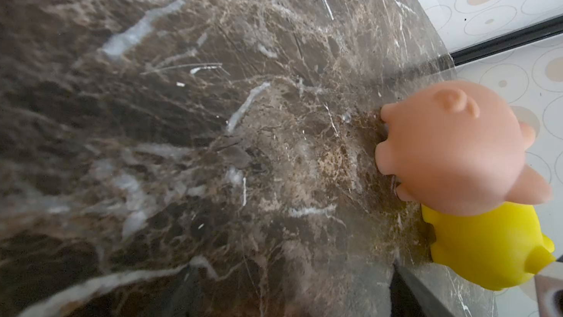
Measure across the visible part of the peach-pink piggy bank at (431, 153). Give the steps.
Physical span ~ 13.9 cm
Endpoints: (376, 163), (534, 135)
Span in pixels = sqrt((534 - 376)**2 + (163 - 135)**2) = 160 px
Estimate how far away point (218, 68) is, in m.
0.124
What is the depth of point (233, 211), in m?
0.118
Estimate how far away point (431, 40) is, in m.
0.520
